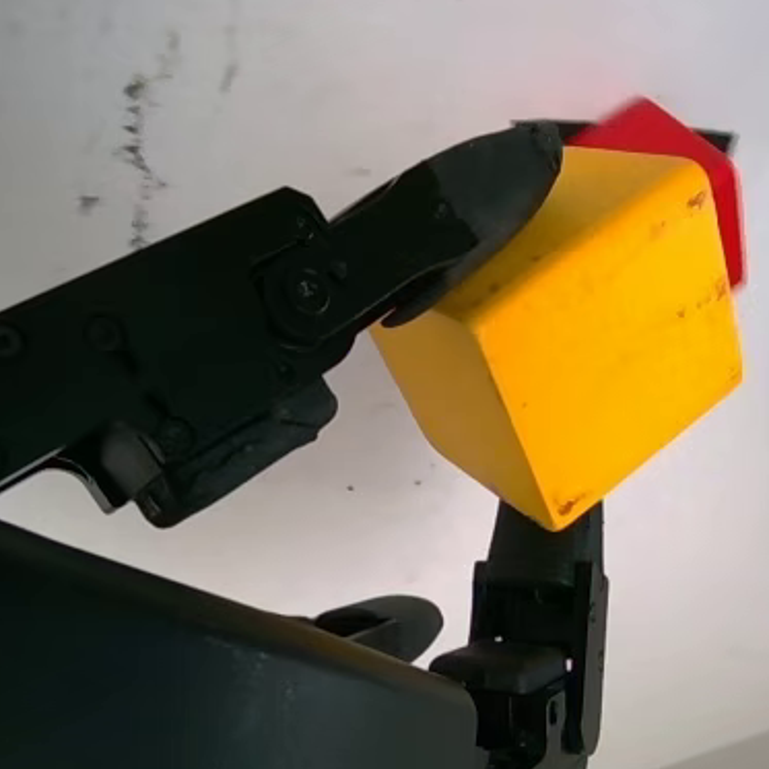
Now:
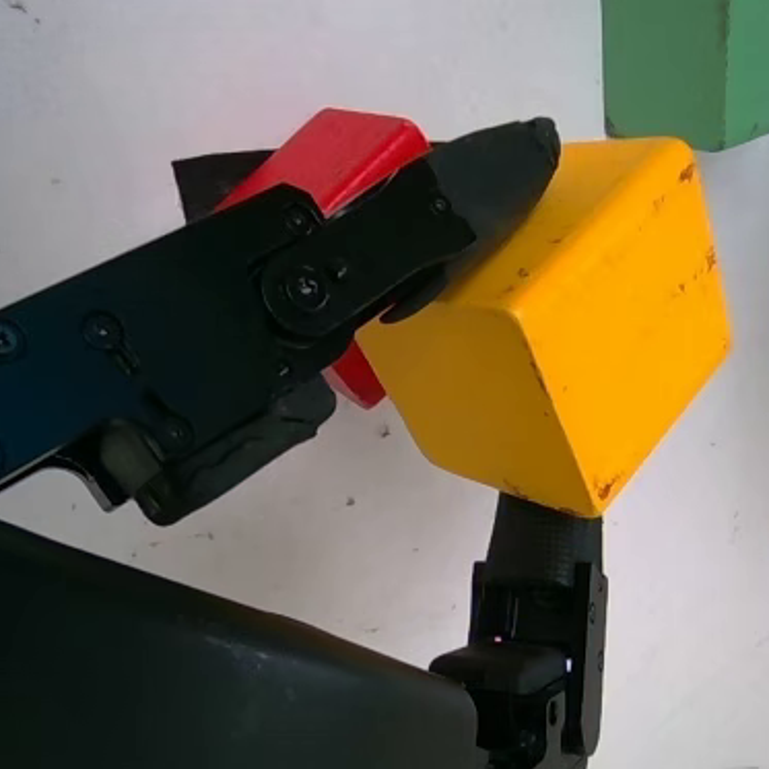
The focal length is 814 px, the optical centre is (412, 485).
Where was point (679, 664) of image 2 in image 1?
[712, 568]
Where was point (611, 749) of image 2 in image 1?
[634, 617]
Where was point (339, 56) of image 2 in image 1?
[663, 54]
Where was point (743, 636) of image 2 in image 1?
out of view
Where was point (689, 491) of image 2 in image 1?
out of view
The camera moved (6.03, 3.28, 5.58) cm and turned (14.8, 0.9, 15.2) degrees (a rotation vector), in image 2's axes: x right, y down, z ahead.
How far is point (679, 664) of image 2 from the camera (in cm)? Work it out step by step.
Match in image 1: (712, 568)
Lens distortion: small
Corrected for the turn = (712, 568) rotated by (-14.8, -0.9, -15.2) degrees = (752, 701)
Parallax in x = 752 - 679 = 73 px
Pixels from centre = 752 - 412 = 340 px
Depth = (focal length * move right - pixels from centre * move ahead) / parallax = (814 * 6.03 - 340 * 5.58) / 73 = (4908.42 - 1897.2) / 73 = 3011.22 / 73 = 41.2 cm
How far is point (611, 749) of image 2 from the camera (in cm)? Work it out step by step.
Match in image 1: (634, 617)
Lens distortion: small
Corrected for the turn = (634, 617) rotated by (-14.8, -0.9, -15.2) degrees = (693, 776)
Parallax in x = 693 - 611 = 82 px
Pixels from centre = 693 - 412 = 281 px
Depth = (focal length * move right - pixels from centre * move ahead) / parallax = (814 * 6.03 - 281 * 5.58) / 82 = (4908.42 - 1567.98) / 82 = 3340.44 / 82 = 40.7 cm
